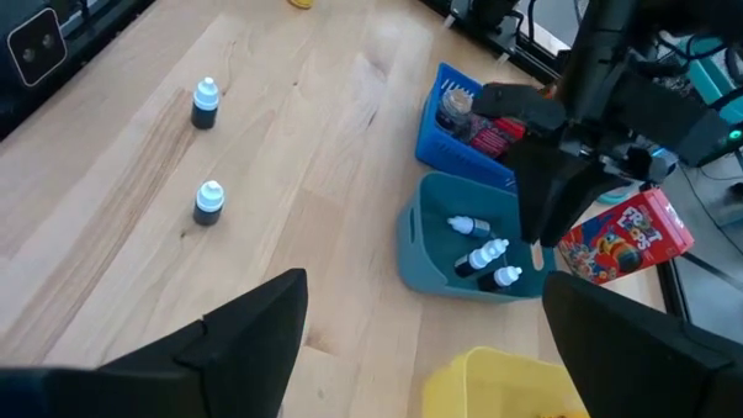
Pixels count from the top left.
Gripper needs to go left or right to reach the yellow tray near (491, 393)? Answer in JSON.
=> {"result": "right"}
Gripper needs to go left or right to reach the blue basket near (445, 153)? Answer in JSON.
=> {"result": "right"}
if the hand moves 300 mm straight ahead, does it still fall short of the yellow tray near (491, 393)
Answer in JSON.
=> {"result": false}
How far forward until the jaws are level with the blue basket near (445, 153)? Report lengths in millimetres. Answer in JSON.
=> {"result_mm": 325}
